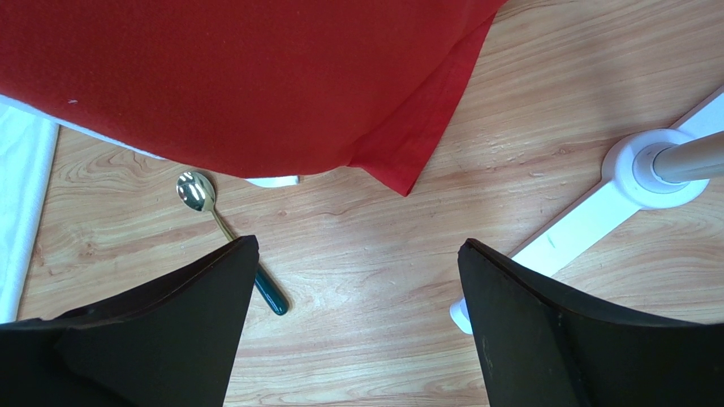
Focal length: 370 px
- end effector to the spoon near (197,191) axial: 17.3 centimetres
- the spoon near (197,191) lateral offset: left by 17.1 centimetres
